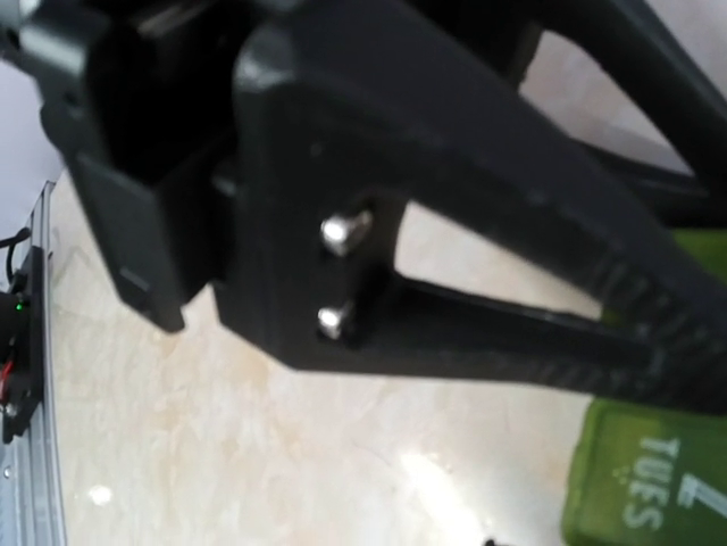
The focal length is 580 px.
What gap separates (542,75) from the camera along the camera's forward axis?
6.13 inches

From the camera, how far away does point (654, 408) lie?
0.086 m

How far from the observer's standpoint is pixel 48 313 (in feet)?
1.435

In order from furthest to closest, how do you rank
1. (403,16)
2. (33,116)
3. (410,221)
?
1. (33,116)
2. (410,221)
3. (403,16)

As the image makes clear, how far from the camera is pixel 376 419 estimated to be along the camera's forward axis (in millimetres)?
160

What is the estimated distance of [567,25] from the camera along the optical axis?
9.8 centimetres

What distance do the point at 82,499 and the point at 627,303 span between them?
310 mm

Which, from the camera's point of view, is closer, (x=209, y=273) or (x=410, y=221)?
(x=209, y=273)

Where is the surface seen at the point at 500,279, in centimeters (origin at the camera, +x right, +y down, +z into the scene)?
(3.6, 0.1, 14.6)

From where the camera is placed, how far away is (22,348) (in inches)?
16.65

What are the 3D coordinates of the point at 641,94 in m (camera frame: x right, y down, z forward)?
(0.052, -0.033, 0.098)

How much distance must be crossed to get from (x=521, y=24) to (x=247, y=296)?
72 millimetres

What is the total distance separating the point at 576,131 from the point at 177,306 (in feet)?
0.352

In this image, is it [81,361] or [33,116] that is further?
[33,116]

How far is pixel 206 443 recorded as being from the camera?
0.709ft

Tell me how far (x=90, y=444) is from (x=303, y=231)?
0.286 metres

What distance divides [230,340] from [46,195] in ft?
1.580

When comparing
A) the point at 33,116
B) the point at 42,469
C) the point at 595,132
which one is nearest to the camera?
the point at 595,132

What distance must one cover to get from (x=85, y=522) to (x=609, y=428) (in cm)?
28.3

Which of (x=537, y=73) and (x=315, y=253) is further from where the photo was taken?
(x=537, y=73)

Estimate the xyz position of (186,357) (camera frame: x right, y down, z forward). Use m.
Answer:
(-0.075, 0.037, 0.247)

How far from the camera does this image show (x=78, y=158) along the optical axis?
72 mm

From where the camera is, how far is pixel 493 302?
94 millimetres
